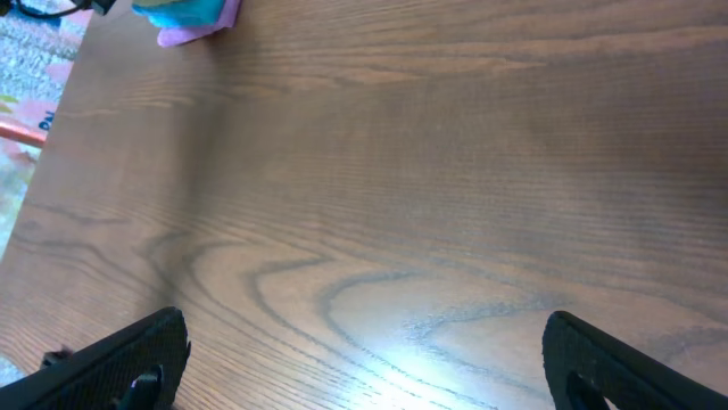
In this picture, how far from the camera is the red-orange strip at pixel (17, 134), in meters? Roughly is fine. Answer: 0.94
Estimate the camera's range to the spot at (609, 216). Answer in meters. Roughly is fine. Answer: 0.24
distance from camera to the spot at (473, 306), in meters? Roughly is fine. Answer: 0.27
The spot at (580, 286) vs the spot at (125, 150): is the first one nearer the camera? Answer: Yes
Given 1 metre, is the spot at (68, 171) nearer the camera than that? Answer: Yes
